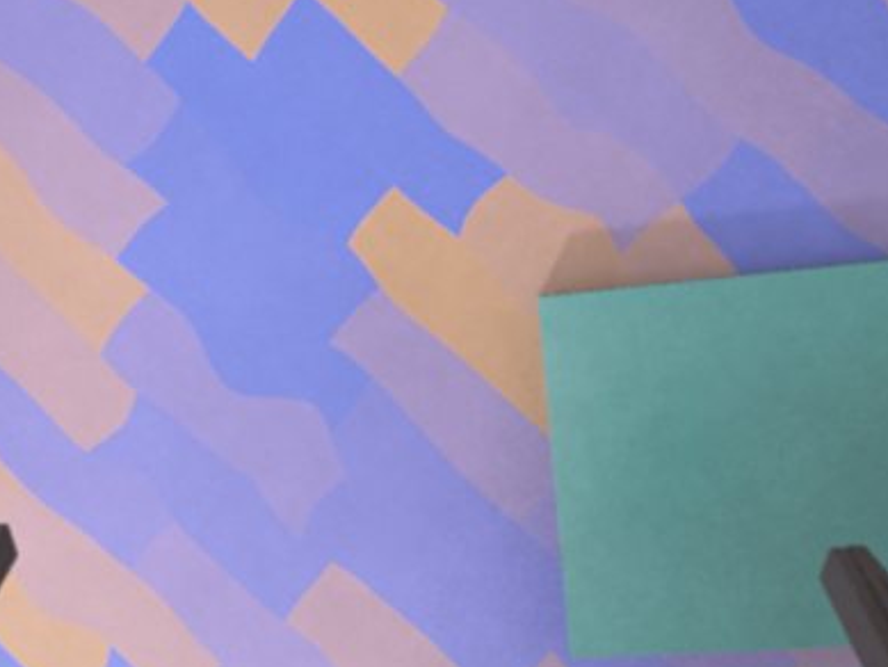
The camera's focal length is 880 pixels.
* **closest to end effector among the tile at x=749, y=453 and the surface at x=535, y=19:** the tile at x=749, y=453
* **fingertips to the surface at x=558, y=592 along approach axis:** 7.2 cm
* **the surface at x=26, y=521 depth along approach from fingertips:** 9.3 cm
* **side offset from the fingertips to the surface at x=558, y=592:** 3.3 cm to the right
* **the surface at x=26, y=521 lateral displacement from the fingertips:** 11.0 cm to the left
